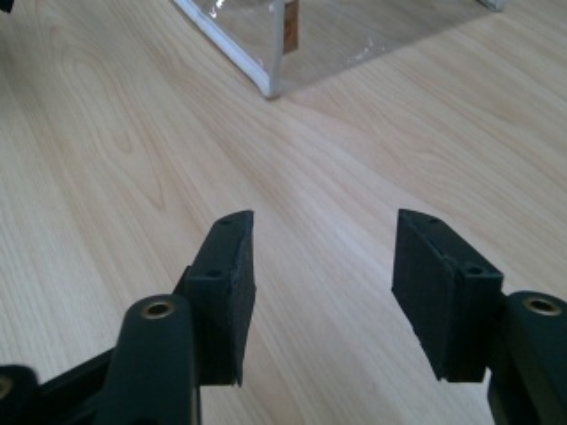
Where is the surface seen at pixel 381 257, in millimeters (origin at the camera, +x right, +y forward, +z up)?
(52, 202, -24)

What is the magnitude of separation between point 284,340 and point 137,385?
13.0cm

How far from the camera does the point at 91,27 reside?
30.6 centimetres

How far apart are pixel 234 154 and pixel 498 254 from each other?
0.527 ft

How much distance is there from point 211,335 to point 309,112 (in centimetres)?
21.0

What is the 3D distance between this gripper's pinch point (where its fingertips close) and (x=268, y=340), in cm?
8.5

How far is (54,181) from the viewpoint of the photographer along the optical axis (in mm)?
221

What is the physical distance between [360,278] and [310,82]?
0.154m

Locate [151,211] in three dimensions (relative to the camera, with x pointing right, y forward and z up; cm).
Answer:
(-7.2, 21.3, 0.0)

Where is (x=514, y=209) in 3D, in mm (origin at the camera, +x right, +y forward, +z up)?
(135, 221, 2)

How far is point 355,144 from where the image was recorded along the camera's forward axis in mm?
246

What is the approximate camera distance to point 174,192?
8.68 inches

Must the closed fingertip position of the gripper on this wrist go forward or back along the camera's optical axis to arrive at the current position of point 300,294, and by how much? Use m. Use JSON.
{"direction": "forward", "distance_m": 0.077}

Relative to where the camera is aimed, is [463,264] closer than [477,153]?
Yes

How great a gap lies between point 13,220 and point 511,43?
0.382m

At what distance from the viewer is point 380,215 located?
216mm

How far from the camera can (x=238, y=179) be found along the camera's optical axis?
0.227 m

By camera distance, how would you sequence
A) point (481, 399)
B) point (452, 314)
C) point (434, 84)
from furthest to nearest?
point (434, 84)
point (481, 399)
point (452, 314)

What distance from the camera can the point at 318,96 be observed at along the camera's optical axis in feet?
0.886

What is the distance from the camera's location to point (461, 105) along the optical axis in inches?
10.66

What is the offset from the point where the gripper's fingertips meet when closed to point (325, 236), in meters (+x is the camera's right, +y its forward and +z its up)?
(0.011, 0.096, -0.006)

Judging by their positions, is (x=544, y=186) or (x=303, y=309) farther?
(x=544, y=186)

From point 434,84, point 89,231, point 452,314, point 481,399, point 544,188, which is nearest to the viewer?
point 452,314

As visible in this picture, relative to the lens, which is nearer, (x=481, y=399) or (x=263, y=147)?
(x=481, y=399)

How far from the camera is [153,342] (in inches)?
2.39

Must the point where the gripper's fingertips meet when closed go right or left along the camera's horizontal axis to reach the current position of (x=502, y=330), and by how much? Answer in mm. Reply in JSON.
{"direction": "right", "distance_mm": 29}

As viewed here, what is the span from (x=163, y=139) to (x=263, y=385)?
0.517 ft
